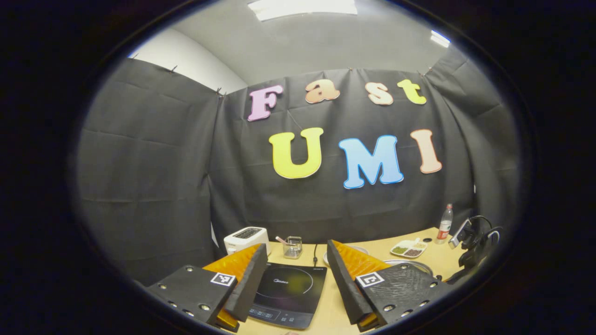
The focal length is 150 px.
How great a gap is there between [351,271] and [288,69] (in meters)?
2.69

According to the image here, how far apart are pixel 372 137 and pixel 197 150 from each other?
1235mm

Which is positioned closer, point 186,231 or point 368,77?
point 186,231

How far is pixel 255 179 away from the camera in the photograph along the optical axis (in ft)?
3.08

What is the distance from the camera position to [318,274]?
0.40 meters

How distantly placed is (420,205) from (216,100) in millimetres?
1979

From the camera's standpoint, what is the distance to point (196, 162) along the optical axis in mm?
924

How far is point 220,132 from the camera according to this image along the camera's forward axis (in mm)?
1064

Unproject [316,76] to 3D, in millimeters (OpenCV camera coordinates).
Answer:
(146, -870, 961)

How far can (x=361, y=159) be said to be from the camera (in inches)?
31.70

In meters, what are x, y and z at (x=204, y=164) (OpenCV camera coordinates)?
(-0.724, -0.064, 0.982)

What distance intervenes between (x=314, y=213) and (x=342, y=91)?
37.15 inches

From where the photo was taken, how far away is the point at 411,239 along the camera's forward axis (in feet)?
1.88

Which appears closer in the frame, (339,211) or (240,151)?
(339,211)

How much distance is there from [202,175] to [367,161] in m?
1.13

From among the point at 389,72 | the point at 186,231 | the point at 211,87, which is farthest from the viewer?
the point at 211,87

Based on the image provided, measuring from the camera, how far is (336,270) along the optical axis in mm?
97

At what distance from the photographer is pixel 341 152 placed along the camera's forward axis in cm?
83.5

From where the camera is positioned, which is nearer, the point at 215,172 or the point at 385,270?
the point at 385,270

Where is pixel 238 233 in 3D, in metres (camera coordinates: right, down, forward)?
(-0.288, 0.335, 0.611)

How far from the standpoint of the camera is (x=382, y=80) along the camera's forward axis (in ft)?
2.64

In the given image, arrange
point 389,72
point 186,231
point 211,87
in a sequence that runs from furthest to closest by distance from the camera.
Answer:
point 211,87 > point 389,72 > point 186,231

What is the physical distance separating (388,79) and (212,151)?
156.9 centimetres
